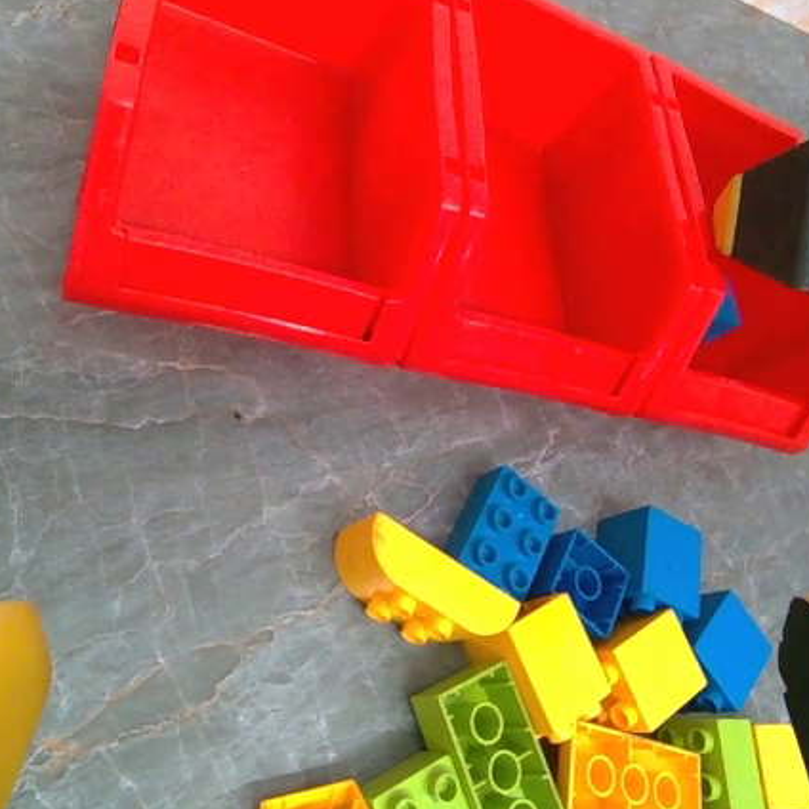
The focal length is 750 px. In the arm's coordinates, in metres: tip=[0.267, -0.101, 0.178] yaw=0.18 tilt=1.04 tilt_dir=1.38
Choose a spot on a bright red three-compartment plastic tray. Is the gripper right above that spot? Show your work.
Bright red three-compartment plastic tray: at (258, 290)
Spot straight below the gripper: (122, 701)
Offset right in the picture ~ 0.015 m
Offset up in the picture ~ 0.124 m
Picture right, in the arm's axes = (cos(yaw), sin(yaw)) = (cos(0.18), sin(0.18)) = (0.984, 0.179)
Picture up, in the arm's axes = (-sin(yaw), cos(yaw)) = (-0.179, 0.984)
Move = offset right * picture right + offset up * picture up = 0.015 * (0.984, 0.179) + 0.124 * (-0.179, 0.984) = (-0.007, 0.125) m
Target = tip + move = (0.267, -0.101) + (-0.007, 0.125) = (0.260, 0.024) m
Distance to move = sqrt((-0.007)**2 + 0.125**2) = 0.125 m
Lined up (within 0.02 m)? 0.125 >= 0.02, so no
